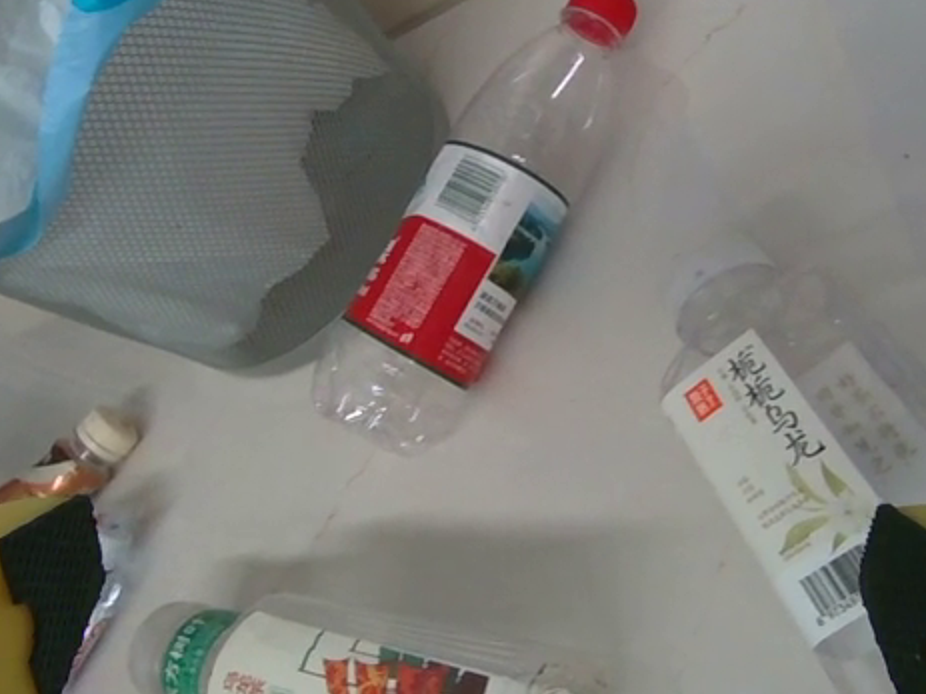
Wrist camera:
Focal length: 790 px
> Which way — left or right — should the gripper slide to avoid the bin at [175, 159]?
Right.
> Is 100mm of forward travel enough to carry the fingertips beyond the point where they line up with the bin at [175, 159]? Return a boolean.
False
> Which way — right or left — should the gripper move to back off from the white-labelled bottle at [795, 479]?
Left.
